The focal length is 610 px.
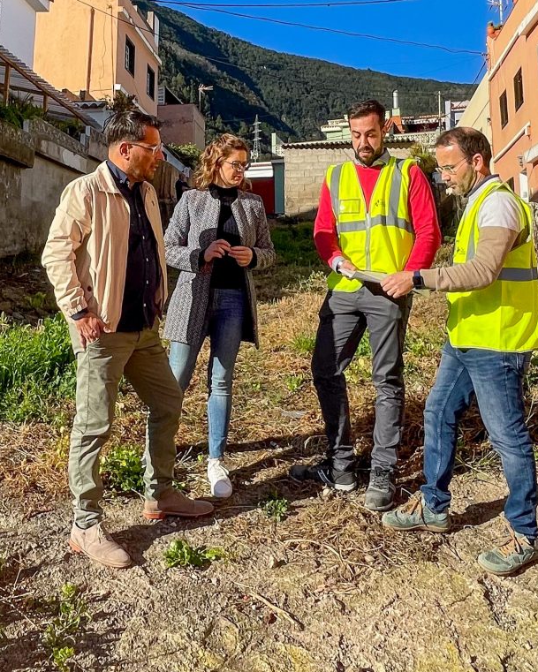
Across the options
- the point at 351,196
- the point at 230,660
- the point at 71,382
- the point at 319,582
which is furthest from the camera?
the point at 71,382

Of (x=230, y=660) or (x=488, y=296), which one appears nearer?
(x=230, y=660)

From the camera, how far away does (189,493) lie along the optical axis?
344 centimetres

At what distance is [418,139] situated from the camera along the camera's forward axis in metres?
26.1

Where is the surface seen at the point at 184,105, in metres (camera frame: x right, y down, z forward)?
(-4.10, -11.14, 28.47)

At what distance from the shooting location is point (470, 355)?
9.25 feet

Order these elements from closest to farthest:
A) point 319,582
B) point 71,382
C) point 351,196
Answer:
point 319,582
point 351,196
point 71,382

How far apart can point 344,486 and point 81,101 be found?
58.7ft

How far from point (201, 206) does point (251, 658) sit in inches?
86.0

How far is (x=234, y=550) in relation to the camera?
2886mm

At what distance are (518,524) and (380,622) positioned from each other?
80 cm

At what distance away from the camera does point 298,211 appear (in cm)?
2493

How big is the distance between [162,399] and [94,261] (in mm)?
778

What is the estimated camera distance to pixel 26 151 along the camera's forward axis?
8.53 m

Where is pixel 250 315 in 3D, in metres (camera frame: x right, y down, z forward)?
(-0.11, -0.12, 3.46)

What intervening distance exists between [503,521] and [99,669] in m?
2.07

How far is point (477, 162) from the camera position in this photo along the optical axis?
286 cm

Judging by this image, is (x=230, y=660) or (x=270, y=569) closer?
(x=230, y=660)

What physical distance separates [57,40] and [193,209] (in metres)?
21.5

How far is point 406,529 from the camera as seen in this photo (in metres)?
3.12

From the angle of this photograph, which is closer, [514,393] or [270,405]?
[514,393]

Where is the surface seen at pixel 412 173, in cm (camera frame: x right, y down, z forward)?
(76, -88, 329)

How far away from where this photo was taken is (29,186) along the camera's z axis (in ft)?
28.9
